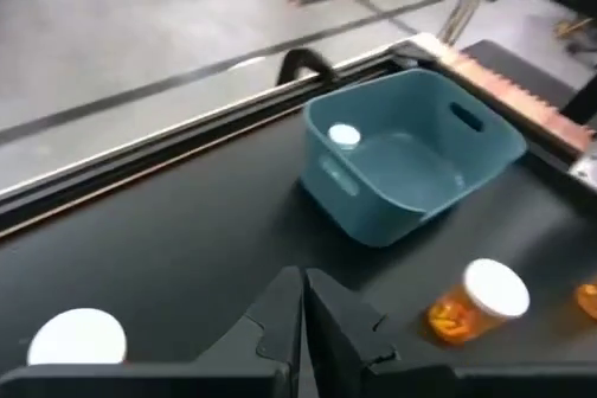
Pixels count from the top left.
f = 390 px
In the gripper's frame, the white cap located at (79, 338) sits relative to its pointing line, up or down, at 7.4 cm down.
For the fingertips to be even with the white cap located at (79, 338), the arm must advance 7.1 cm.
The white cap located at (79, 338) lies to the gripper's left.
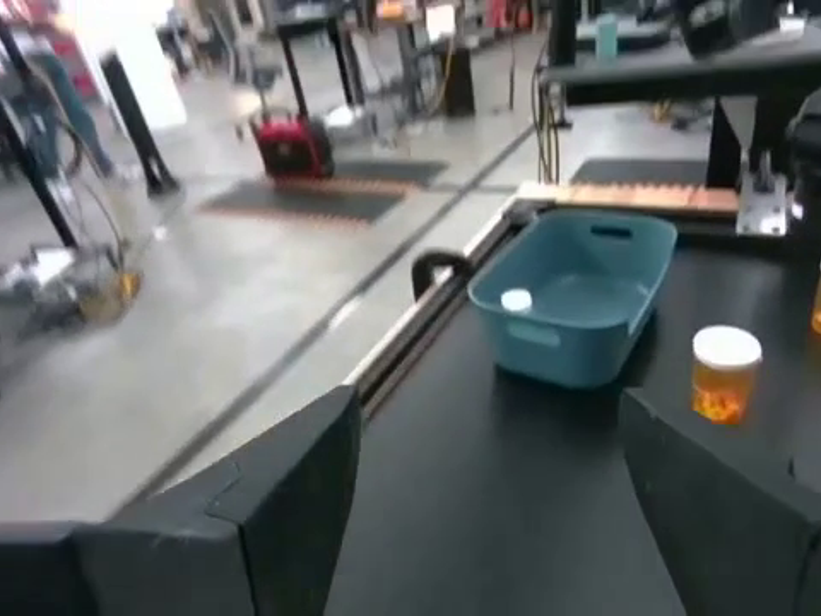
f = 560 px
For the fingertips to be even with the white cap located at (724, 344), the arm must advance 27.7 cm.
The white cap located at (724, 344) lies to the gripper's right.
